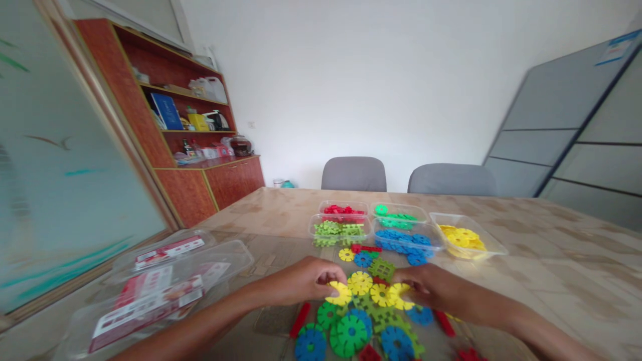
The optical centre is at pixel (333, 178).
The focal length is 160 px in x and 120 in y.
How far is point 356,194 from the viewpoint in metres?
0.73

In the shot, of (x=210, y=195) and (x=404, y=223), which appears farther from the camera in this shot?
(x=210, y=195)

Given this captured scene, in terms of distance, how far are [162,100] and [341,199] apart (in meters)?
1.55

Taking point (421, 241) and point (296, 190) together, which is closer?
point (421, 241)

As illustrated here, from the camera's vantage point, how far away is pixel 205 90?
142.9 cm

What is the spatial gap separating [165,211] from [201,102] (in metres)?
1.32

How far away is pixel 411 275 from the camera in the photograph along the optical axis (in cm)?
23.2

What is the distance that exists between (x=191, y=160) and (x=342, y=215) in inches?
63.12

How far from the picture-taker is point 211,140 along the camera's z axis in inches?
63.49

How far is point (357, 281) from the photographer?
295 mm

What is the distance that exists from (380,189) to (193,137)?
1.75m

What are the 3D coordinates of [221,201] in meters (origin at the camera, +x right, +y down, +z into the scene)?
(-0.949, 0.263, 1.340)

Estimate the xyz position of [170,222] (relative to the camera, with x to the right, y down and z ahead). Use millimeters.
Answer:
(-1440, 519, 1397)

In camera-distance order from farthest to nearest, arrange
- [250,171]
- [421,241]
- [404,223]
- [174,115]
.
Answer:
1. [250,171]
2. [174,115]
3. [404,223]
4. [421,241]

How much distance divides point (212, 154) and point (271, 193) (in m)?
1.33

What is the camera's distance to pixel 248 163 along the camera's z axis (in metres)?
1.72

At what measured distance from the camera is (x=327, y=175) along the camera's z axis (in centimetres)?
104.0

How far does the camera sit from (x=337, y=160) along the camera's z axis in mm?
1038

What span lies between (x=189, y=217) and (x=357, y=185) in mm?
1539

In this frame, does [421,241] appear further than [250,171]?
No

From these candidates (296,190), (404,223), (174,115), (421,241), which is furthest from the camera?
(174,115)

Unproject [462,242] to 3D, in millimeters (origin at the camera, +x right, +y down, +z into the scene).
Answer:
(299, 198, 366)

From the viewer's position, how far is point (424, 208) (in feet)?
2.00
